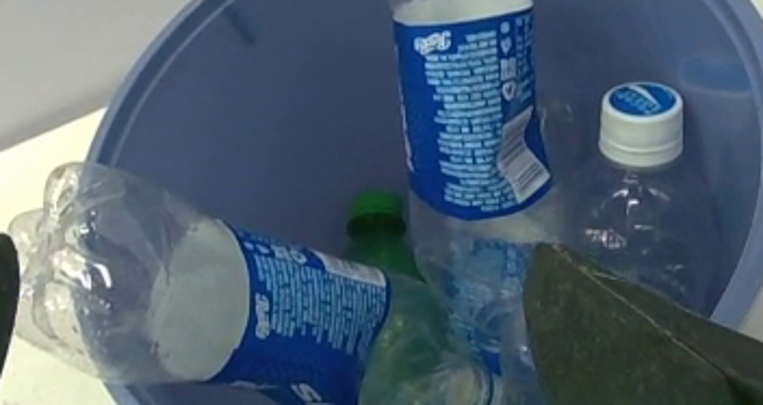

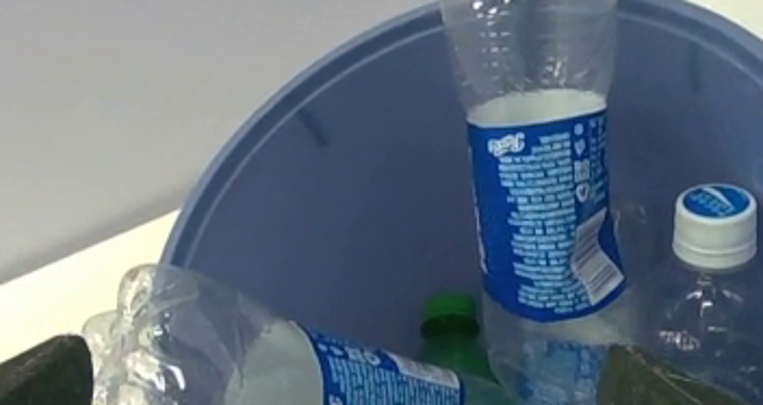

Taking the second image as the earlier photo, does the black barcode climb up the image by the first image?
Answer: Yes.
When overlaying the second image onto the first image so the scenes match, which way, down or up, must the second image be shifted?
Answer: Up.
